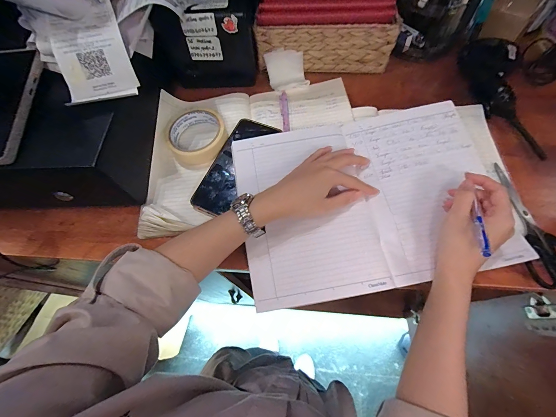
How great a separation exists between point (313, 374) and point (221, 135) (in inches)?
42.48

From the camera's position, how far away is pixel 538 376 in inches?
16.99

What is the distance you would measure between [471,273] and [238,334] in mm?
1165

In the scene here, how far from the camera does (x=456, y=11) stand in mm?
410

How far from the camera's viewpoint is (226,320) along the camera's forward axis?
1243 mm

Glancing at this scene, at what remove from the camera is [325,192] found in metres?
0.320

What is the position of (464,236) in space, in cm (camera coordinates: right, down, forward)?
(20.9, 3.2, 28.8)

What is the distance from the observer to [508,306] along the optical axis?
47.2 cm

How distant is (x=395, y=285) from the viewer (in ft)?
1.017

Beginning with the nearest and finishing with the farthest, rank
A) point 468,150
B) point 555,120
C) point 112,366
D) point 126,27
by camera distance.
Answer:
point 112,366, point 126,27, point 468,150, point 555,120

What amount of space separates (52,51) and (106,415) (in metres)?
0.391

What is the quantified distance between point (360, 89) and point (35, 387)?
552 mm

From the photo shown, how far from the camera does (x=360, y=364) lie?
1094 millimetres

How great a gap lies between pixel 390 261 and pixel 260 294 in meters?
0.168

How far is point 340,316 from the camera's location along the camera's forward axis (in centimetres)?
122.6

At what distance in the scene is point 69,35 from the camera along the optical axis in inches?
12.25

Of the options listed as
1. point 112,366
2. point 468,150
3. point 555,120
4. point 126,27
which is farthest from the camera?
point 555,120

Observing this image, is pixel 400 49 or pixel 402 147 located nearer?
pixel 402 147

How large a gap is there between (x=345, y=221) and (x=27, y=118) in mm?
409

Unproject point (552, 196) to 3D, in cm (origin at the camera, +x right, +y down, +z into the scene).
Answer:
(39.6, -1.8, 37.0)

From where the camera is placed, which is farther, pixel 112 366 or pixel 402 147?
pixel 402 147

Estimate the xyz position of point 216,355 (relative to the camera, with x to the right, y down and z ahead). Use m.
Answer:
(-0.132, 0.316, 0.550)

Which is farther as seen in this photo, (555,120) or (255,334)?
(255,334)
